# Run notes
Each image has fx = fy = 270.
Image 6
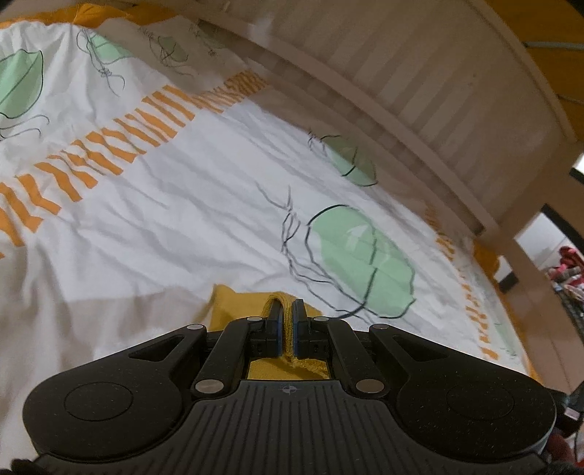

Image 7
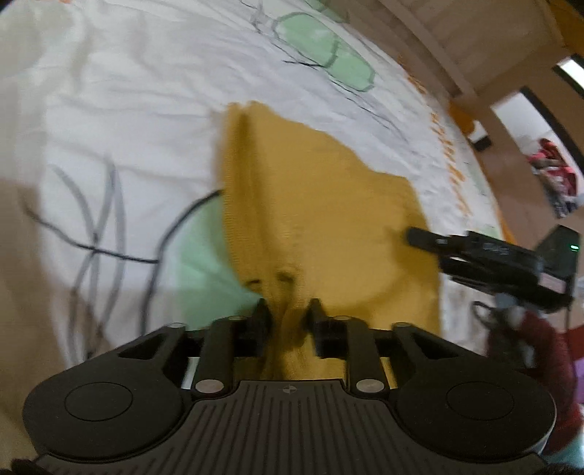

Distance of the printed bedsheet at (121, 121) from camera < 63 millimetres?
Nope

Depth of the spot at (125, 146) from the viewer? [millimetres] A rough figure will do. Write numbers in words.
One hundred forty millimetres

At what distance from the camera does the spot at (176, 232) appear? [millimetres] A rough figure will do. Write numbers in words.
One hundred forty millimetres

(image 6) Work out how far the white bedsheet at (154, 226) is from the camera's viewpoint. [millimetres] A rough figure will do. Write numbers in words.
Two hundred fifty-two millimetres

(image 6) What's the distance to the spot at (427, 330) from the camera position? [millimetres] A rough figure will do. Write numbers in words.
Four hundred twenty-two millimetres

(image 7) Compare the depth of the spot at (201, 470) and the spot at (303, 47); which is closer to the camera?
The spot at (201, 470)

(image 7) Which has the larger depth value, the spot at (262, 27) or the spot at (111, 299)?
The spot at (262, 27)

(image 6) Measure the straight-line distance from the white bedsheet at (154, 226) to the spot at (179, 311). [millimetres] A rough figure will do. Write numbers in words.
Ninety-six millimetres

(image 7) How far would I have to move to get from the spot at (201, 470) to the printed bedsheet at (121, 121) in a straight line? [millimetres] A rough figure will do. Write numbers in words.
One hundred ninety-one millimetres

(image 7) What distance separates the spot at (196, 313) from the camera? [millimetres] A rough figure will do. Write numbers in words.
One hundred twenty-eight millimetres

